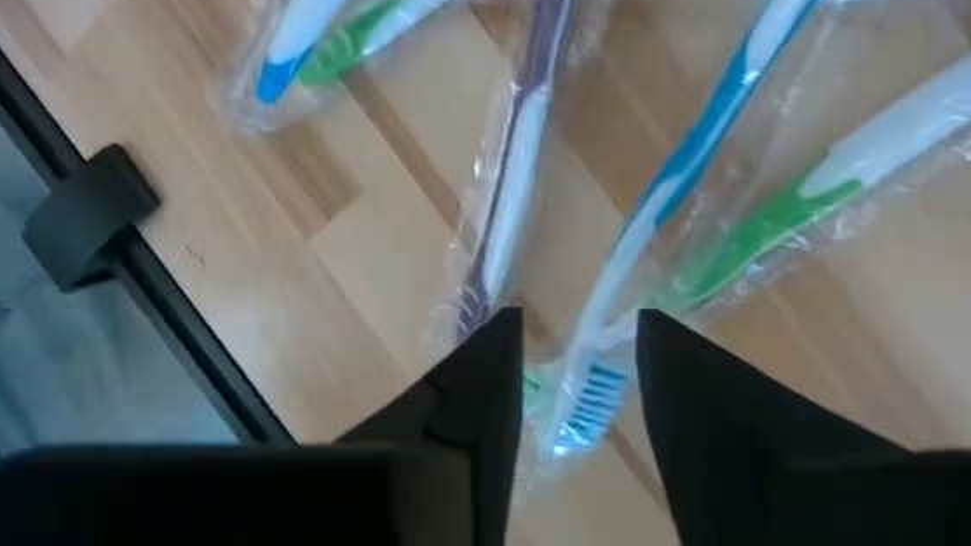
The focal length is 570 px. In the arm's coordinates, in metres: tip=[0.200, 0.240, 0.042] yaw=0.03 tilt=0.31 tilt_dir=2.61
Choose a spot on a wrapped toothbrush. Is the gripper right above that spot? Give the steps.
Wrapped toothbrush: at (675, 241)
Where the gripper would land: (612, 265)
Offset right in the image ≈ 0.016 m
Offset up in the image ≈ 0.008 m
Image right, in the arm's axes = (cos(yaw), sin(yaw)) = (cos(0.03), sin(0.03)) = (1.000, 0.030)
Image up, in the arm's axes = (-sin(yaw), cos(yaw)) = (-0.030, 1.000)
Move = offset right × image right + offset up × image up = 0.016 × (1.000, 0.030) + 0.008 × (-0.030, 1.000) = (0.016, 0.008) m
Goal = tip + move = (0.200, 0.240) + (0.016, 0.008) = (0.216, 0.248) m
Distance to move = √(0.016² + 0.008²) = 0.018 m
Lined up (within 0.02 m)? 0.018 < 0.02, so yes
